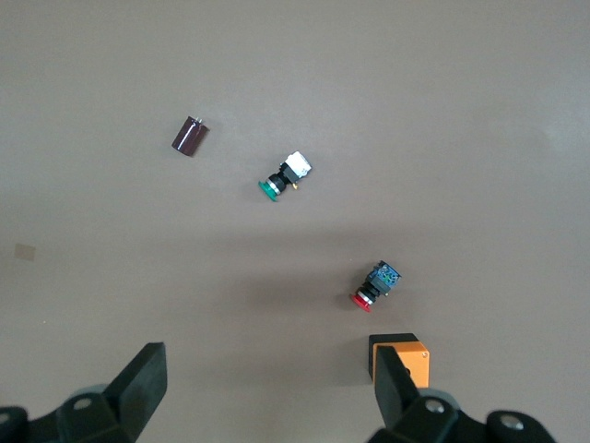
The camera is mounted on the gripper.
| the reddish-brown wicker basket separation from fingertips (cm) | not visible |
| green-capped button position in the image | (x=283, y=178) |
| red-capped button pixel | (x=374, y=285) |
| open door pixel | not visible |
